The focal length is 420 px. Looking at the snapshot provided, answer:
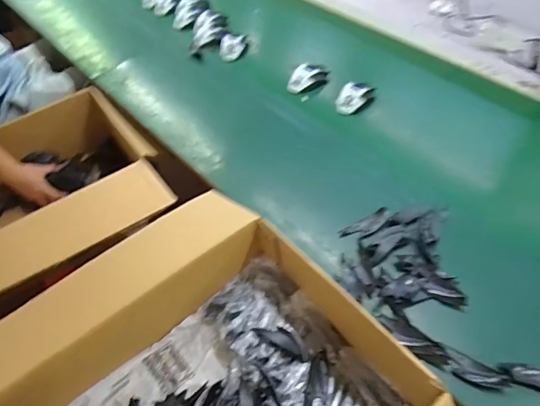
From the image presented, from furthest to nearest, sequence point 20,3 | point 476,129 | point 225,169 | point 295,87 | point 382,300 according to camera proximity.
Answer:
1. point 20,3
2. point 476,129
3. point 295,87
4. point 225,169
5. point 382,300

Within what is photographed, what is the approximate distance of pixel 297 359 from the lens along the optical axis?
64.5cm

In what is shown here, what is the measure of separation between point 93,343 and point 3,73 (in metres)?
1.043

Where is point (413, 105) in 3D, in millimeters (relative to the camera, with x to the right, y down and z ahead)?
(463, -315, 1369)

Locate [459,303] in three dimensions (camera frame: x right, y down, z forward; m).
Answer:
(0.307, 0.163, 0.687)

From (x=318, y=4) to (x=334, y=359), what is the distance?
4.291 feet

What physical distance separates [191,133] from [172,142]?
55 mm

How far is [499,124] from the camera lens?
116.4 centimetres

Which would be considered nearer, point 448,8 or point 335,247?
point 335,247

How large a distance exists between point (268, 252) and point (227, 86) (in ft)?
2.207

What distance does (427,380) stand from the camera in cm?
52.7

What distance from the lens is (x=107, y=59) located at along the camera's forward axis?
145.2cm

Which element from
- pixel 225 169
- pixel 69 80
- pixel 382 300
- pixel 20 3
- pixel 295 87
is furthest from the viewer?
pixel 20 3

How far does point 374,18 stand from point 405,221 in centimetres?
90.8

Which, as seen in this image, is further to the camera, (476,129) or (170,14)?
(170,14)

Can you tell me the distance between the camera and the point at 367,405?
601mm

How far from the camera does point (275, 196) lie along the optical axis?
871 millimetres

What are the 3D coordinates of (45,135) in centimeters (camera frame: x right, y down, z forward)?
(-66.3, -20.0, 125.2)

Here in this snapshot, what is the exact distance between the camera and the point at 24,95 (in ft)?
4.368

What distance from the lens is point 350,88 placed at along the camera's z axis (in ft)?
3.385

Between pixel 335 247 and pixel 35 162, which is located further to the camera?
pixel 35 162

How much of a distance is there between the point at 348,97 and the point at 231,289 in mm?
556

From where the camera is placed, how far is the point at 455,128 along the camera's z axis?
4.167ft
